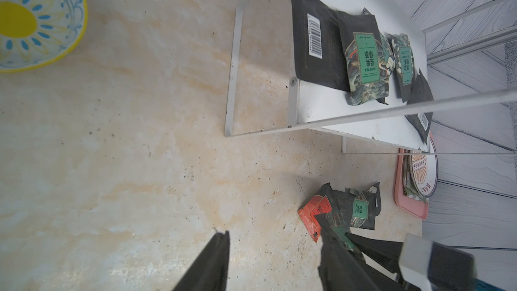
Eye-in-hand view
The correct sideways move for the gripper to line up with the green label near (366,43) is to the right.
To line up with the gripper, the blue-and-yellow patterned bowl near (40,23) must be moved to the right in this image.
